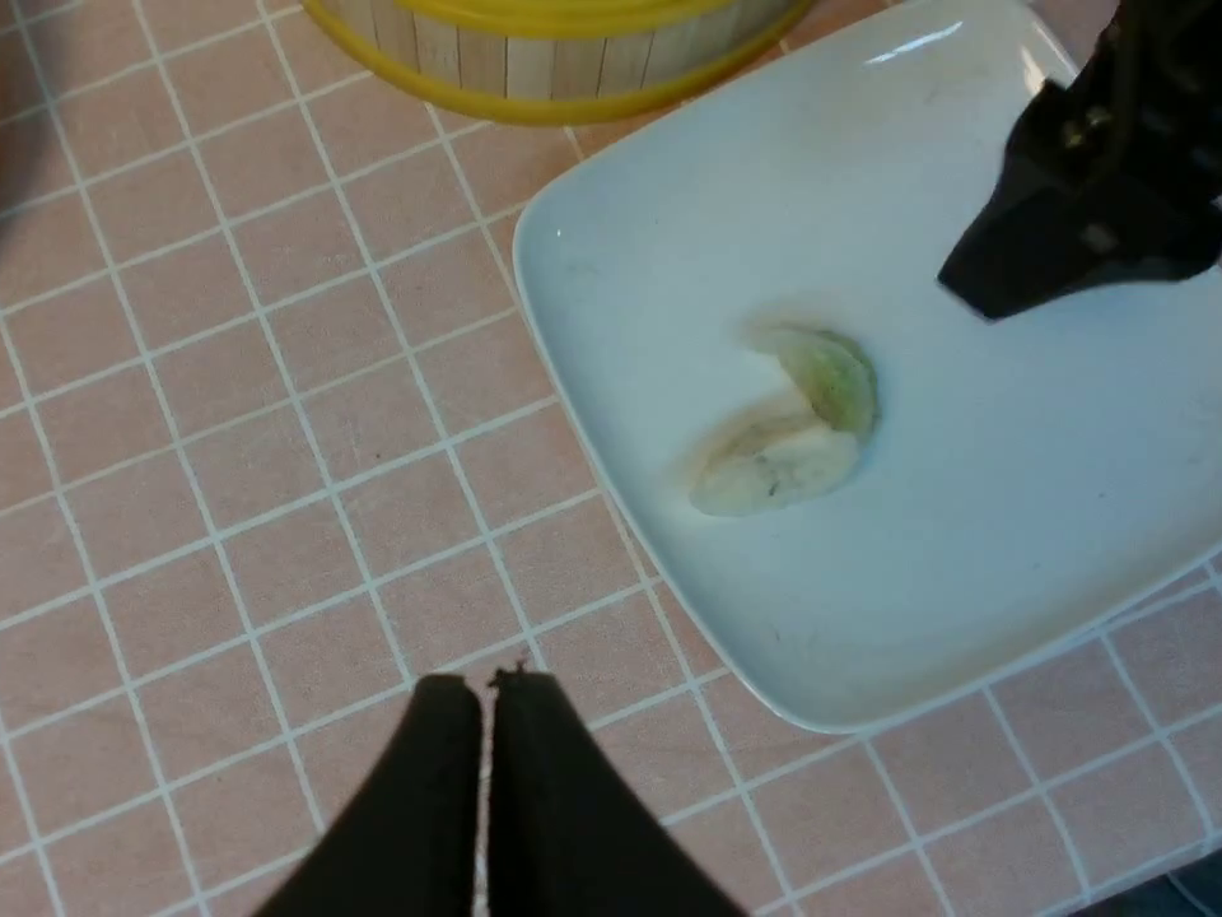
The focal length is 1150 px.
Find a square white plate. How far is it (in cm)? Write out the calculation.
Position in the image: (1062, 473)
Endpoints: (750, 76), (1063, 638)
Size in the image = sqrt((1063 - 750)**2 + (638 - 76)**2) = 643 px
Real size ~ 23.6 cm
Depth = focal length * real size / size in the image = 1150 * 23.6 / 643 = 42.2 cm
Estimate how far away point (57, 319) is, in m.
0.450
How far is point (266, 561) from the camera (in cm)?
42.7
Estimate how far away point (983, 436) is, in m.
0.424
